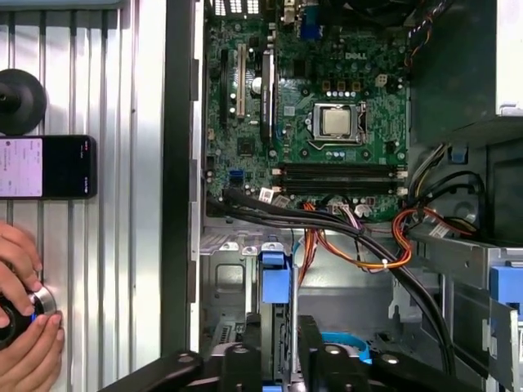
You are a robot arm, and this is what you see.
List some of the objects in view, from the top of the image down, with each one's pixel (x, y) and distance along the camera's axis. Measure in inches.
green motherboard: [362, 70], 15.5 in
black round disc: [31, 111], 15.9 in
black smartphone: [44, 167], 15.6 in
black RAM module: [293, 171], 15.2 in
black RAM module: [296, 187], 15.2 in
black cable bundle: [434, 191], 15.9 in
black cable bundle: [239, 206], 13.6 in
blue plastic ring: [332, 337], 11.7 in

